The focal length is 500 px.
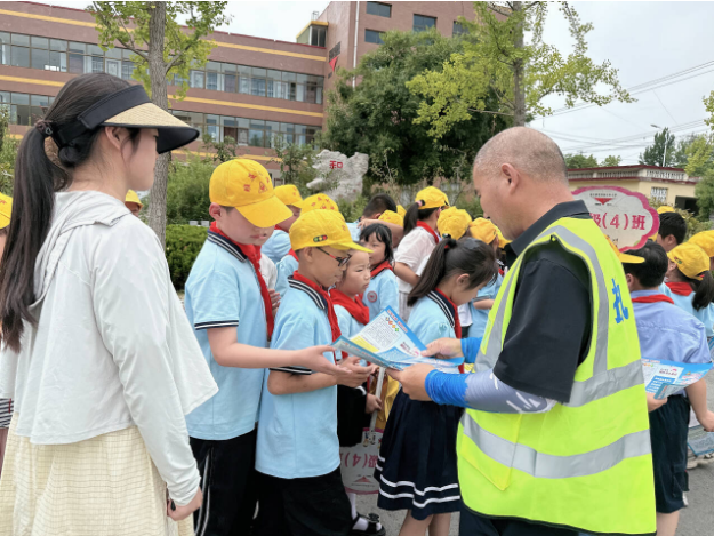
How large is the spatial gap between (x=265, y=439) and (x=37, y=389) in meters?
1.06

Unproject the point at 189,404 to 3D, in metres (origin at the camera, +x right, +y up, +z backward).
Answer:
(-0.49, -0.40, -1.44)

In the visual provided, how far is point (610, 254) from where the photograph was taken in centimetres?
152

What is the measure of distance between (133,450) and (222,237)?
1.03 metres

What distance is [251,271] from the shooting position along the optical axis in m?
2.21

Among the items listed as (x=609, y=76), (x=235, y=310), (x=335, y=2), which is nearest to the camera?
(x=235, y=310)

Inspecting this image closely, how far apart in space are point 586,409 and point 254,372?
1343 millimetres

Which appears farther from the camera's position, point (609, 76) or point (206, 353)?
point (609, 76)

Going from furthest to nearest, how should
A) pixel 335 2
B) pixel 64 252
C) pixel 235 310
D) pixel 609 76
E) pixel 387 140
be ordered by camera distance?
pixel 335 2 → pixel 387 140 → pixel 609 76 → pixel 235 310 → pixel 64 252

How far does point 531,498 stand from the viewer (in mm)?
1460

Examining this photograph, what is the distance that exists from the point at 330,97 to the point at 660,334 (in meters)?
24.9

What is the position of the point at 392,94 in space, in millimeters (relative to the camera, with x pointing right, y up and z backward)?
(1583, 7764, -22156)

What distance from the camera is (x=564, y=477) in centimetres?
144

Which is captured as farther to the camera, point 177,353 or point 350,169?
point 350,169

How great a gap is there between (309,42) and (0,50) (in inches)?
804

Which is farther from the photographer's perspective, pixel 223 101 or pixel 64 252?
pixel 223 101

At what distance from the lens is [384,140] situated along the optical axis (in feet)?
73.2

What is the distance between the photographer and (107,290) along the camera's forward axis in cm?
125

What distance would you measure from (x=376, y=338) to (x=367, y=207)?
158 inches

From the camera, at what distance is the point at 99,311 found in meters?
1.26

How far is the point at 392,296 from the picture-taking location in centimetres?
391

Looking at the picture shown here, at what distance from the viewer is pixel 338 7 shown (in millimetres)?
34031

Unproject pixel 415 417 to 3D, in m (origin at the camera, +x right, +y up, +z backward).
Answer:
(0.30, -0.76, -2.53)
